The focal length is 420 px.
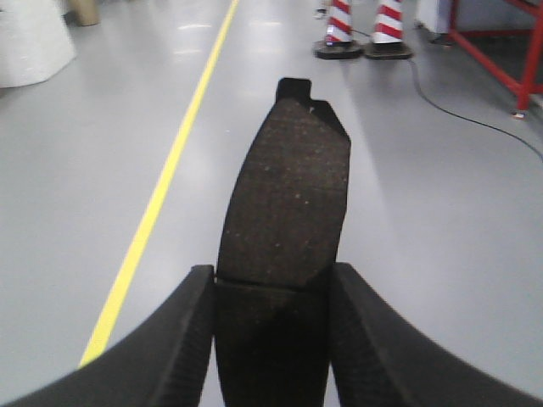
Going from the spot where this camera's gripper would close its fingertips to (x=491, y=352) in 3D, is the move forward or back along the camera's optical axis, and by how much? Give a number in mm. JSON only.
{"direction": "forward", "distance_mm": 1102}

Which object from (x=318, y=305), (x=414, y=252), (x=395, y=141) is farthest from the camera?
(x=395, y=141)

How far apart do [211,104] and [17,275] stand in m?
1.554

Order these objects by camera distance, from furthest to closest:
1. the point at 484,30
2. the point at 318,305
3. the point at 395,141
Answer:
the point at 484,30 > the point at 395,141 > the point at 318,305

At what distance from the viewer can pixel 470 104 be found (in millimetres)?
2578

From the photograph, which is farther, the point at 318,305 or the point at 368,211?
the point at 368,211

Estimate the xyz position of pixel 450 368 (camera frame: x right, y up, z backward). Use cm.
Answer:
(3.1, -3.0, -7.2)

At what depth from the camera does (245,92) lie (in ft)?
9.345

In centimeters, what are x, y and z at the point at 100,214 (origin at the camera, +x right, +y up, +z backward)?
(-72.3, -10.3, -180.0)

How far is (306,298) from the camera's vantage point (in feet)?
0.413

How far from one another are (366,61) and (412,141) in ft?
4.199

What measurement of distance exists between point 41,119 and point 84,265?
1484mm

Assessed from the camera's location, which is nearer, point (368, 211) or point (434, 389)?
point (434, 389)

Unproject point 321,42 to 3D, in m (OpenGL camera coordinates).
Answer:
(0.427, 1.216, -3.472)

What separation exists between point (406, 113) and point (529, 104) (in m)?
0.705

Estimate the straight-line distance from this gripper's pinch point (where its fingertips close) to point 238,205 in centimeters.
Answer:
2.8

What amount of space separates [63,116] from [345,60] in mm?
2078

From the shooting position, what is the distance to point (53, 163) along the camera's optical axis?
7.113 feet

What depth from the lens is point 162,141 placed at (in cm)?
232.4

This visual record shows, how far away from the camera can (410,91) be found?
9.123ft

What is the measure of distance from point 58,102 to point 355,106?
1.952 meters

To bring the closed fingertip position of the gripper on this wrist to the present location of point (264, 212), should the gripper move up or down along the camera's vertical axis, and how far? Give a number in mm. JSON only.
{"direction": "up", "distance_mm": 23}

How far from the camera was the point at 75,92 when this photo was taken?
296.0 centimetres

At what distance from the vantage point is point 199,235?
166.1cm

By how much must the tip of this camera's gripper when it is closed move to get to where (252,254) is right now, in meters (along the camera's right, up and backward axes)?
(-0.006, 0.010, -0.008)

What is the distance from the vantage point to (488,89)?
2.755 meters

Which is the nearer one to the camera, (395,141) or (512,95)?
(395,141)
